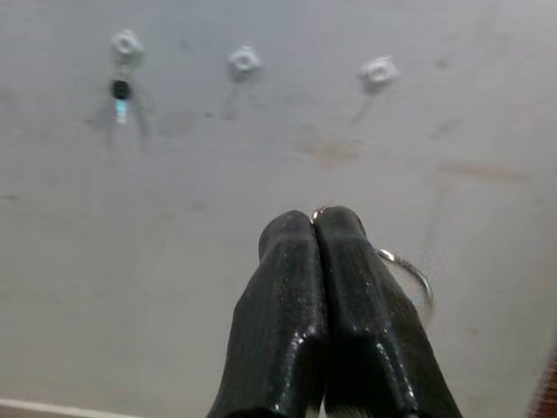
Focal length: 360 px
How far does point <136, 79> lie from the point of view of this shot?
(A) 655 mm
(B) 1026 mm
A
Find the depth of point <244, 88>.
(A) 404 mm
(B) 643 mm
B
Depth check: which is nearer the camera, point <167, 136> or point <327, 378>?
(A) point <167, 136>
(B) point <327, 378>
B
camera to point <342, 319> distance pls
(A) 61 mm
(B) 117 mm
A
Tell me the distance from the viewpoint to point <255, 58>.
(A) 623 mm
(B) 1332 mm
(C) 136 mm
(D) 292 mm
A
